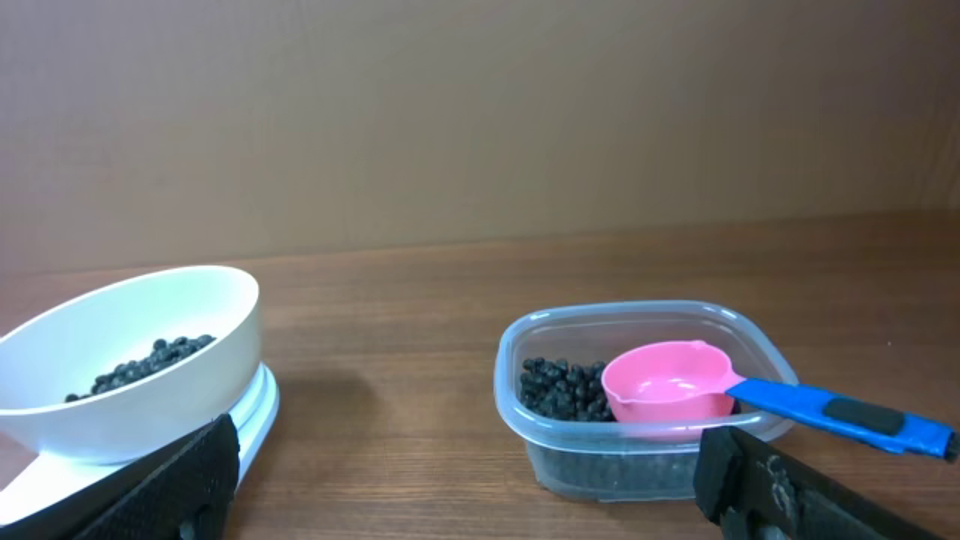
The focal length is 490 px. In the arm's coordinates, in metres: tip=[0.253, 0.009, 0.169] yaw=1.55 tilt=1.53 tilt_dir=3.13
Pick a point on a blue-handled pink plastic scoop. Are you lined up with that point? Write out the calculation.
Blue-handled pink plastic scoop: pixel (671, 381)
Going straight down, the gripper lands: below the picture
Error right in the picture ≈ 0.105 m
Error up in the picture ≈ 0.163 m
Picture right, in the arm's axes = (cos(yaw), sin(yaw)) = (cos(1.55), sin(1.55)) = (0.021, 1.000)
Picture up, in the arm's axes = (-sin(yaw), cos(yaw)) = (-1.000, 0.021)
Move = error right × picture right + error up × picture up = 0.105 × (0.021, 1.000) + 0.163 × (-1.000, 0.021) = (-0.161, 0.108) m
New position = tip + move = (0.253, 0.009) + (-0.161, 0.108) = (0.092, 0.117) m
Length of the move = √((-0.161)² + 0.108²) = 0.194 m
Lined up (within 0.02 m)? 0.194 ≥ 0.02, so no
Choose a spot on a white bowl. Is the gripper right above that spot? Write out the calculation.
White bowl: pixel (98, 332)
Going straight down, the gripper lands: below the picture
Error right in the picture ≈ -0.302 m
Error up in the picture ≈ 0.235 m
Picture right, in the arm's axes = (cos(yaw), sin(yaw)) = (cos(1.55), sin(1.55)) = (0.021, 1.000)
Picture up, in the arm's axes = (-sin(yaw), cos(yaw)) = (-1.000, 0.021)
Move = error right × picture right + error up × picture up = -0.302 × (0.021, 1.000) + 0.235 × (-1.000, 0.021) = (-0.241, -0.297) m
New position = tip + move = (0.253, 0.009) + (-0.241, -0.297) = (0.012, -0.288) m
Length of the move = √((-0.241)² + (-0.297)²) = 0.382 m
Lined up (within 0.02 m)? 0.382 ≥ 0.02, so no
